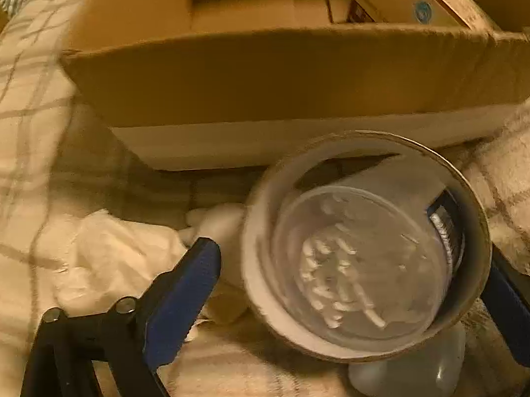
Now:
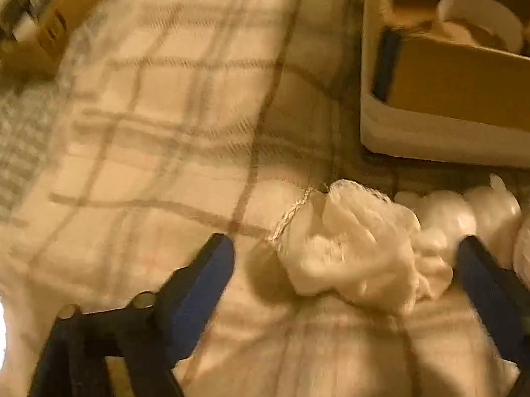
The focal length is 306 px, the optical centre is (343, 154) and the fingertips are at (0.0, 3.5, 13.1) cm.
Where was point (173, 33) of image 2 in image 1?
[12, 84]
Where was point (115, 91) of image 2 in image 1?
out of view
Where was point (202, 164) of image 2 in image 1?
[24, 205]
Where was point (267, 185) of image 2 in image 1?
[53, 220]
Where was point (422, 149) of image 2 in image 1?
[196, 160]
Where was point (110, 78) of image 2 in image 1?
out of view
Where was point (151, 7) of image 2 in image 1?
[2, 59]
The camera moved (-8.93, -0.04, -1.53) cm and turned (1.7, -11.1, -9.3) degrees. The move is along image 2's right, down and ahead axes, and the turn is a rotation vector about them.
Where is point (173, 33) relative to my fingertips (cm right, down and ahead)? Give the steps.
Match in image 1: (12, 84)
Lens distortion: too large to triangulate
Estimated depth ~ 17.9 cm
Right of the camera ~ -11.9 cm
Down from the camera ~ -8.5 cm
From the fingertips = (right, down, depth) - fingertips = (-11.9, -8.5, 17.9) - (0.0, 3.5, 13.1) = (-11.9, -12.0, 4.8) cm
Between the fingers? no
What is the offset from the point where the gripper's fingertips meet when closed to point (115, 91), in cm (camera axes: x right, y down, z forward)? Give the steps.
Match in image 1: out of view, so can't triangulate
Estimated depth ~ 15.3 cm
Right of the camera ~ -14.6 cm
Down from the camera ~ -4.0 cm
From the fingertips = (right, down, depth) - fingertips = (-14.6, -4.0, 15.3) - (0.0, 3.5, 13.1) = (-14.6, -7.5, 2.2) cm
Between the fingers? no
